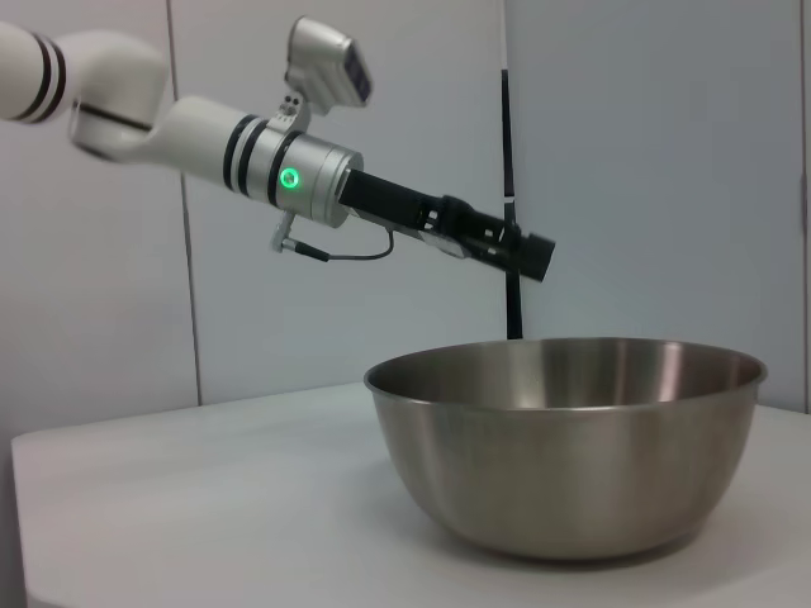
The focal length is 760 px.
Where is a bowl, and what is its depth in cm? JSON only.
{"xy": [570, 449], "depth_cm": 37.7}
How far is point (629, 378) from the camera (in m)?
0.544
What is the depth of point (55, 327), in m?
0.788
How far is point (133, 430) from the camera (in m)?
0.772
